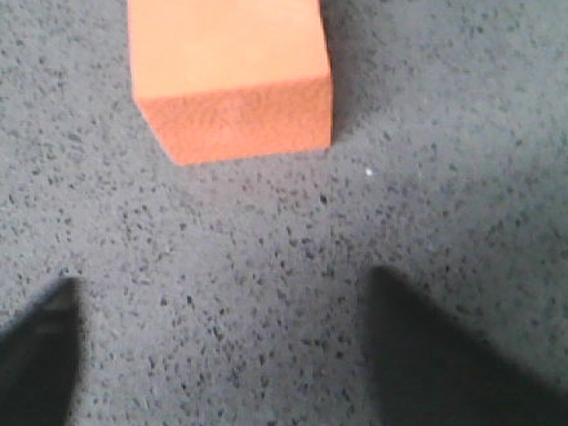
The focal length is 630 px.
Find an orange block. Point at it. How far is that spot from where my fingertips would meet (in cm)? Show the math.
Where the fingertips would meet: at (237, 320), depth ≈ 11.7 cm
Orange block: at (233, 78), depth ≈ 18.5 cm
Ahead = object depth - fingertip depth = 18.5 - 11.7 = 6.8 cm
Right of the fingertips ≈ 0.0 cm
Down from the fingertips ≈ -5.2 cm
Distance = sqrt(ahead^2 + right^2 + down^2) = sqrt(6.8^2 + 0.0^2 + (-5.2)^2) = 8.6 cm
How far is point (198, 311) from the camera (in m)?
0.221
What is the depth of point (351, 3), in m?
0.259
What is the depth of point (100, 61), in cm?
26.5
